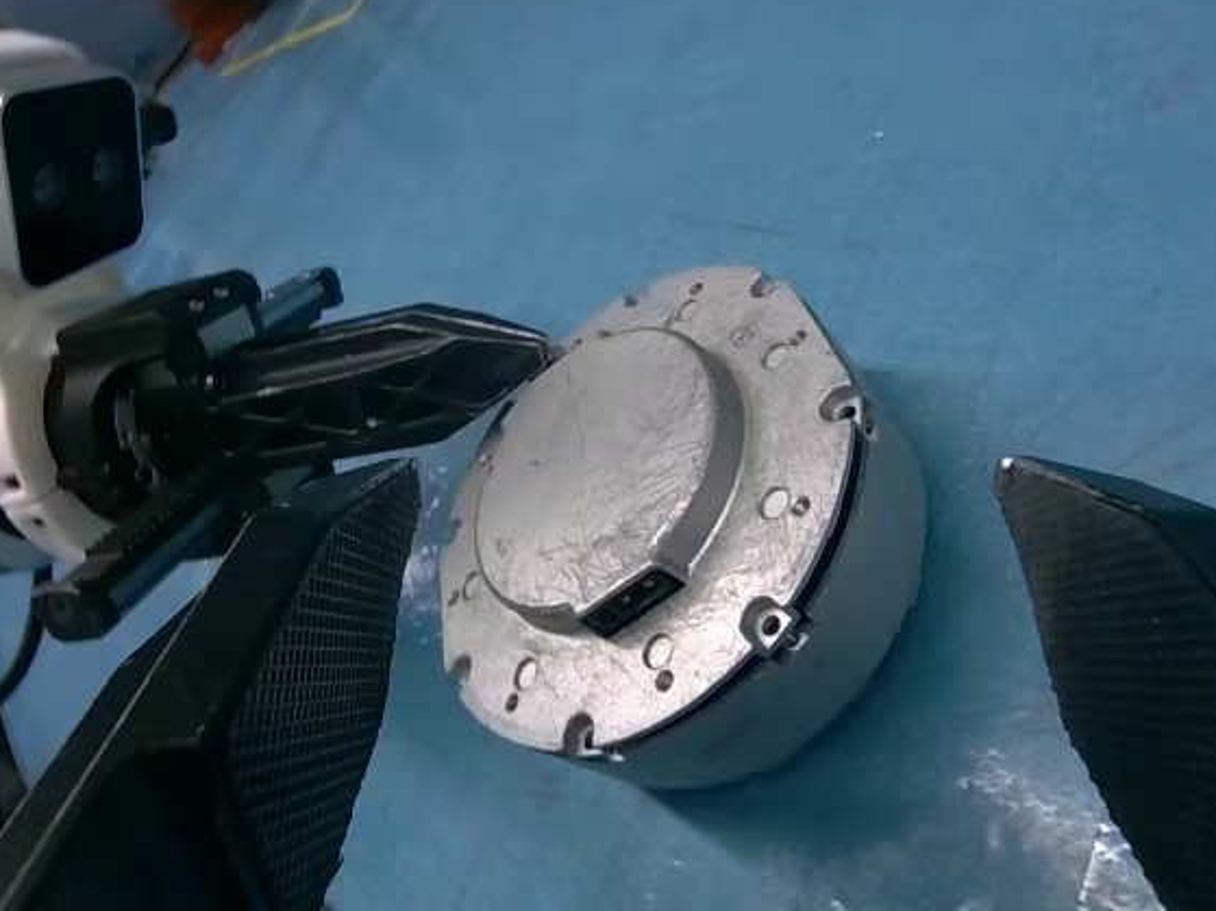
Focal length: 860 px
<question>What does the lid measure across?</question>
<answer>Probably around 8.8 cm.</answer>
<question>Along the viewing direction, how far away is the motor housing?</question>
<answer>Roughly 13.1 cm.</answer>
